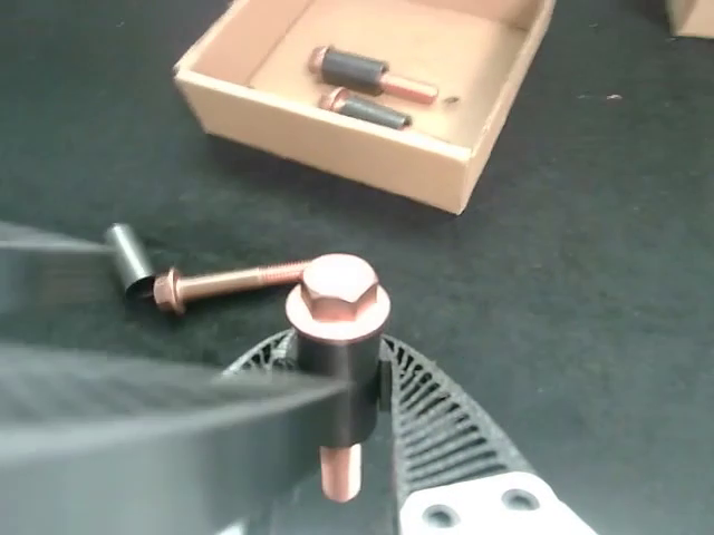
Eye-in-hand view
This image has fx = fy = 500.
How far away does the surface at column 18, row 321 sit from the point where this was shot?
a: 17.9 inches
b: 34.3 inches
c: 9.3 inches

c: 9.3 inches

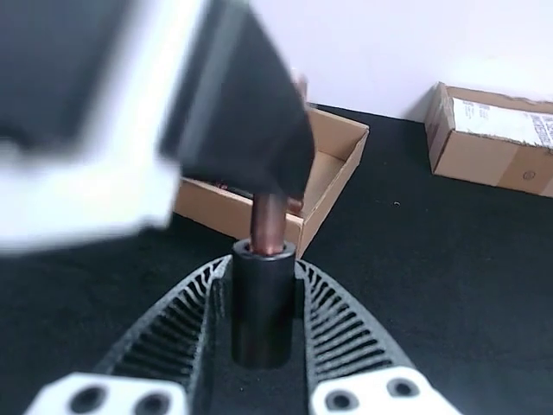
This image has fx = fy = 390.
How far away does the surface at column 299, row 239 sit from the point where this was shot?
a: 10.8 inches
b: 2.6 inches
c: 5.2 inches

a: 10.8 inches

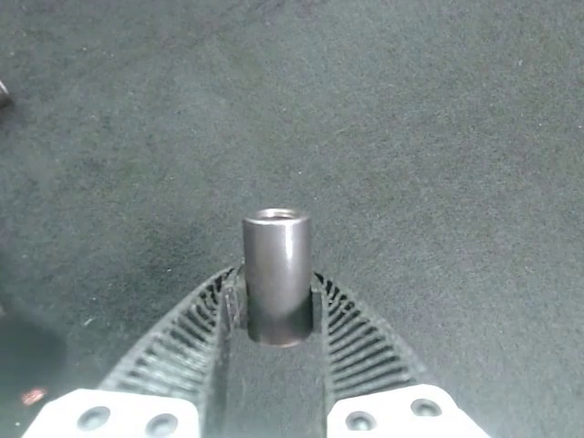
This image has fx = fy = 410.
How far away does the surface at column 30, row 278 sit from the point where this was shot?
a: 4.0 inches
b: 6.6 inches

b: 6.6 inches

